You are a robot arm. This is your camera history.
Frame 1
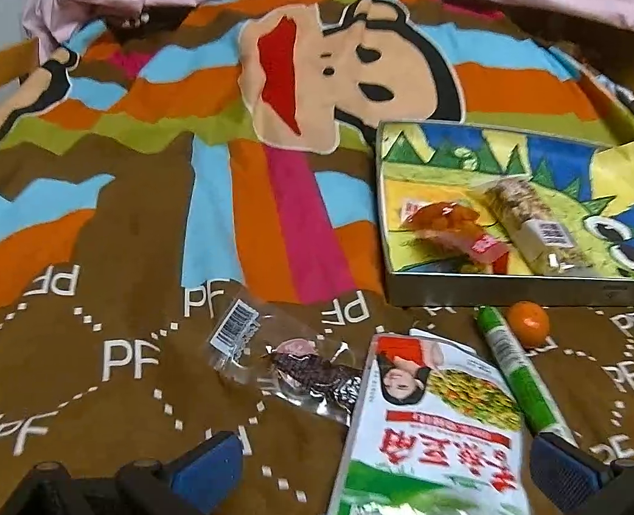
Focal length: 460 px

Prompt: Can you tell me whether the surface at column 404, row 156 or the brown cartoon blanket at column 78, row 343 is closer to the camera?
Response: It looks like the brown cartoon blanket at column 78, row 343 is nearer.

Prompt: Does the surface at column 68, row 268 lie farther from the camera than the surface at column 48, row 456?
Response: yes

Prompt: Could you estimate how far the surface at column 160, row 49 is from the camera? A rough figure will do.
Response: Maybe 56 centimeters.

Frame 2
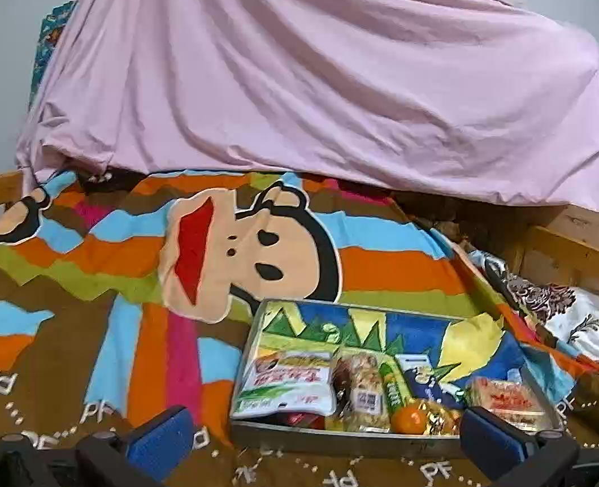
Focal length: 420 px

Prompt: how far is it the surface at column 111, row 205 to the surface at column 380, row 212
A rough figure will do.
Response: ~53 centimeters

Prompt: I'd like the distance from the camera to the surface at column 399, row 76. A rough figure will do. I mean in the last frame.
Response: The depth is 82 centimeters.

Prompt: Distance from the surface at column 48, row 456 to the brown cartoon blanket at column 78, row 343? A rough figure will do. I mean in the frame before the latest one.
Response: 7 centimeters

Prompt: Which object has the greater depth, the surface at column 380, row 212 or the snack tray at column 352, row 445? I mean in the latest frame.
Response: Probably the surface at column 380, row 212.

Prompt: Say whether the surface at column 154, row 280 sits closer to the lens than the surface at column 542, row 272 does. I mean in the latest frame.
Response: yes

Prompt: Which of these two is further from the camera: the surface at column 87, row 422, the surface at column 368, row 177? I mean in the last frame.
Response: Looks like the surface at column 368, row 177.

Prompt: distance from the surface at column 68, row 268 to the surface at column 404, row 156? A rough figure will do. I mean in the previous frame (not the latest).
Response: About 36 centimeters apart.

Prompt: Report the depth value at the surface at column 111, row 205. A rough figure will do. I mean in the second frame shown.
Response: Approximately 78 centimeters.

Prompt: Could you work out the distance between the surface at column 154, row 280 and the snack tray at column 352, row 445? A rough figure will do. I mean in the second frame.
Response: I get 34 centimeters.

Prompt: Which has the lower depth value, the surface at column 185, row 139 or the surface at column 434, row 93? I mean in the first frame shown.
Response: That would be the surface at column 185, row 139.

